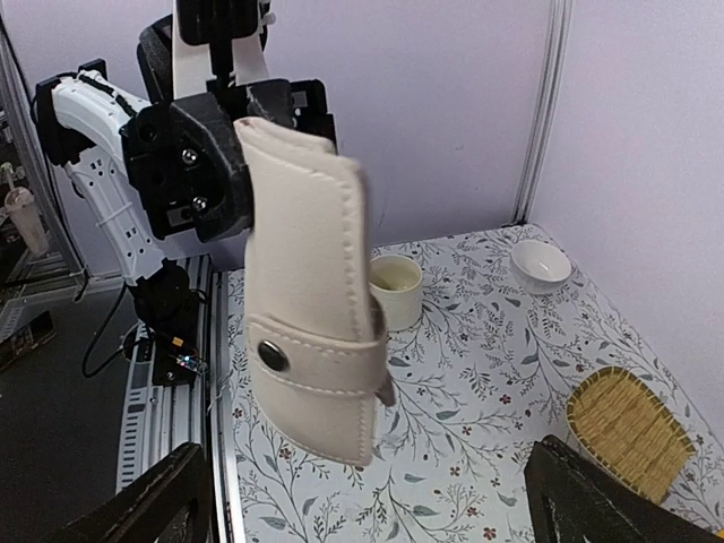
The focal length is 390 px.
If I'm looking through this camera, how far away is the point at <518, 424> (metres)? 0.47 metres
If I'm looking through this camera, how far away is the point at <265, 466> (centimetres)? 43 centimetres
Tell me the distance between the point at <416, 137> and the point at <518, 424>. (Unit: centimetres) 54 centimetres
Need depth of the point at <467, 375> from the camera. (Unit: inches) 21 inches
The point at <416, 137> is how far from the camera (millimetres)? 721 millimetres
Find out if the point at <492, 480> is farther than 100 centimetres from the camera No
